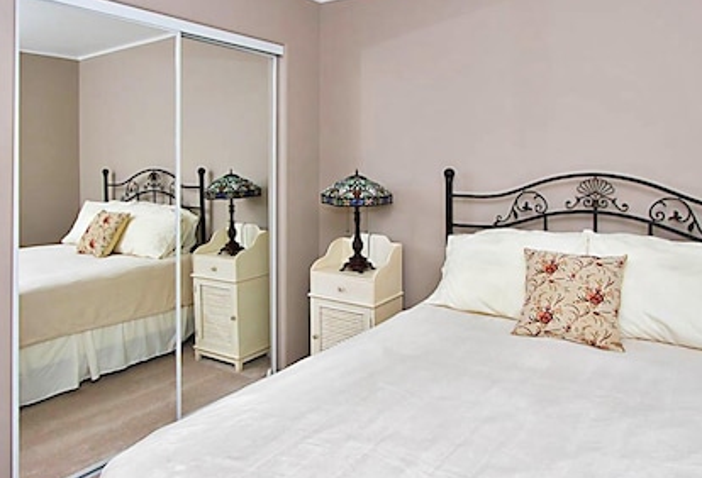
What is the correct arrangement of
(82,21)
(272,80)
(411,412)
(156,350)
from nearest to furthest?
(411,412) < (82,21) < (156,350) < (272,80)

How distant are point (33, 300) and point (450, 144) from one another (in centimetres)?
220

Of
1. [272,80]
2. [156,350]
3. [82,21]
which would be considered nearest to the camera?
[82,21]

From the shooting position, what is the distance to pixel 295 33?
3.62 metres

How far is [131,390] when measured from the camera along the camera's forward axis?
290cm

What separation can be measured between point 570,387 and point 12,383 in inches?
79.1

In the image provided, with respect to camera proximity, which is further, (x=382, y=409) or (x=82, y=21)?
(x=82, y=21)

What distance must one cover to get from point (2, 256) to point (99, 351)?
71cm

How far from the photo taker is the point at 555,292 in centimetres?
243

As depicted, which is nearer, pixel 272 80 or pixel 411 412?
pixel 411 412

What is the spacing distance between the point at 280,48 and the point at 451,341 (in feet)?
6.87

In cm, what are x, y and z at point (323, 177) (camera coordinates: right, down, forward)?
(-18, -40, 386)

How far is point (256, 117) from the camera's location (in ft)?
11.2

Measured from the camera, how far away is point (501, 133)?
317cm

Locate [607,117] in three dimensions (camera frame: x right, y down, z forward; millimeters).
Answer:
(1234, -582, 2871)

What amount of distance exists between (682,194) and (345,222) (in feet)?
6.31

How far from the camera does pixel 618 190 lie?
2869mm

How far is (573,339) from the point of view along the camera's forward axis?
2314 mm

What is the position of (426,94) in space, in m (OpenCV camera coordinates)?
(0.43, -0.83, 3.42)

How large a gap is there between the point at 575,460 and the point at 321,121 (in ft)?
9.34

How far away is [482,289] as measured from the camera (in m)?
2.68

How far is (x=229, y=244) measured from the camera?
328 cm

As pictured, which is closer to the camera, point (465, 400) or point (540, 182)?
point (465, 400)
